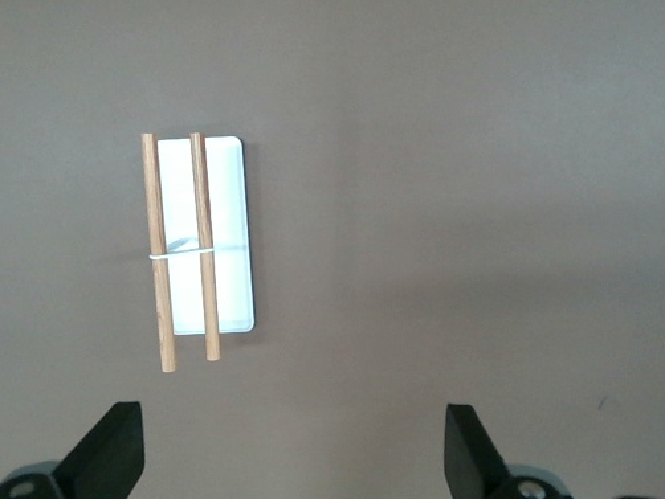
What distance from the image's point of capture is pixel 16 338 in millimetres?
647

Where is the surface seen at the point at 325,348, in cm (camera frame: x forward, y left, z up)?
(65.8, 0.9, -12.7)

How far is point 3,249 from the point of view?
0.633 metres

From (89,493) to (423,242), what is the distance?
55.6 cm

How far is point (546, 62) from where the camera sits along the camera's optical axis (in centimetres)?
62.0

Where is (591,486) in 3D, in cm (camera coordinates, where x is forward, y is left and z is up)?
(69.0, -34.6, -31.7)

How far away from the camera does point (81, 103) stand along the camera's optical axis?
0.613m

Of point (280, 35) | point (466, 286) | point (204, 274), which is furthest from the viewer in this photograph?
point (466, 286)

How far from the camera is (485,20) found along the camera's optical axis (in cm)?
61.2

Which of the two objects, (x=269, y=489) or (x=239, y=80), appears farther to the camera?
(x=269, y=489)

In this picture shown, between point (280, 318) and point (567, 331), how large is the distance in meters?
0.369

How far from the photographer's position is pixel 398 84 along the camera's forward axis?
619 millimetres

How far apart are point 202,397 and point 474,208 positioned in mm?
423

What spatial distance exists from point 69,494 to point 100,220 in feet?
1.881

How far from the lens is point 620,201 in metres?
0.644

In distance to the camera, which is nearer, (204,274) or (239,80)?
(204,274)

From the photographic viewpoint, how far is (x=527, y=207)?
64.2 centimetres

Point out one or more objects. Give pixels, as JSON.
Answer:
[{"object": "white two-rod rack", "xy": [216, 236]}]
